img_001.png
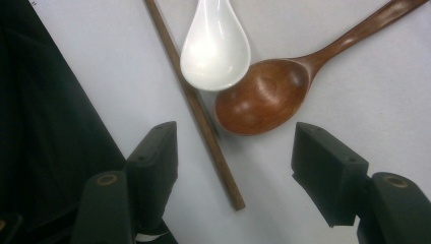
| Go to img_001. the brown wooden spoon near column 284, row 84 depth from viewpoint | 0.13 m. |
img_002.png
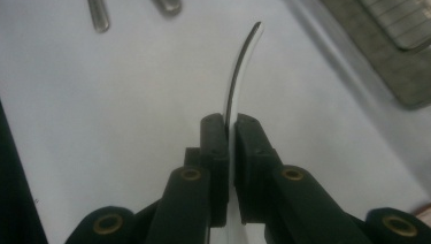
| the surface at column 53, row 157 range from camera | 0.18 m. |
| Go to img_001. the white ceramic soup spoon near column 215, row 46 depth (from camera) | 0.14 m. |
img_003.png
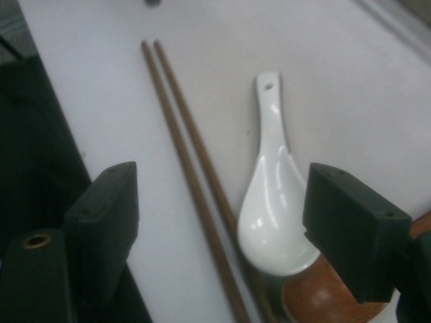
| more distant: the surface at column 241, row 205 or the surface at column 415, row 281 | The surface at column 241, row 205. |
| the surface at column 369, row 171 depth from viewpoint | 0.18 m. |
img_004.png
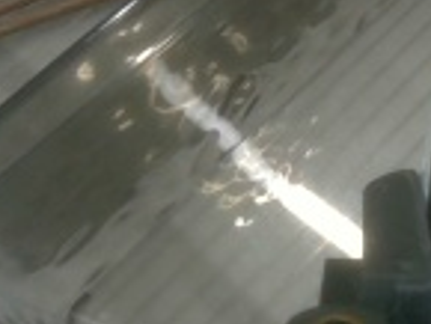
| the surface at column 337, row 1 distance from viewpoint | 0.25 m. |
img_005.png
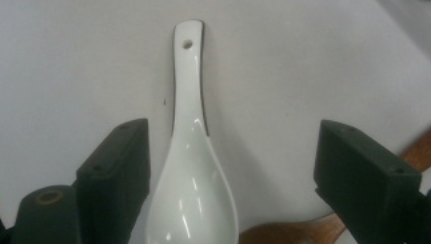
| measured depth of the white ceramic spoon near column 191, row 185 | 0.14 m. |
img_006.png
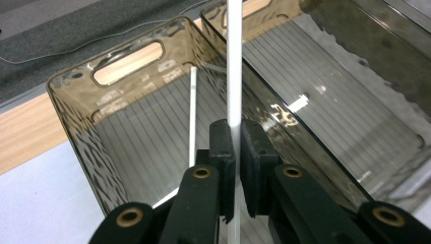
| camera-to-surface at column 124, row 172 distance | 0.24 m. |
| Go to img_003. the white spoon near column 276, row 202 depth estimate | 0.16 m. |
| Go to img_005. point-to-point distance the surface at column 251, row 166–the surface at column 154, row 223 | 0.06 m. |
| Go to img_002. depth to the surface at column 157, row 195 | 0.18 m. |
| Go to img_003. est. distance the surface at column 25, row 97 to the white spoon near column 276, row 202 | 0.24 m. |
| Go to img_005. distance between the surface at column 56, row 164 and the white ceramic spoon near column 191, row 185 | 0.07 m. |
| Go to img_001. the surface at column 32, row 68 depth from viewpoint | 0.18 m. |
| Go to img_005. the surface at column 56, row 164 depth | 0.15 m. |
